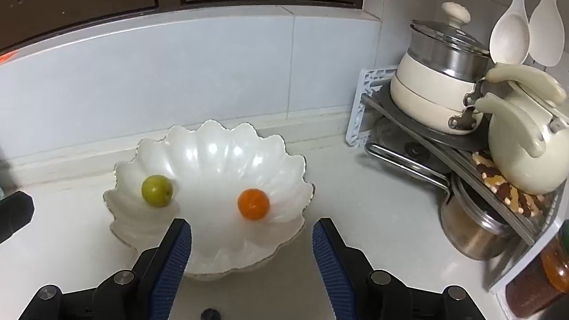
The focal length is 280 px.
If the camera image is displayed rotated a half-turn, which side, left or right, would the green fruit at column 157, row 188 be on relative to the orange fruit at column 253, row 204?
a) left
b) right
=> b
Splitting the picture with one vertical line so the orange fruit at column 253, row 204 and the green fruit at column 157, row 188 land on different sides, which side gets the orange fruit at column 253, row 204: right or left?
a) left
b) right
=> b
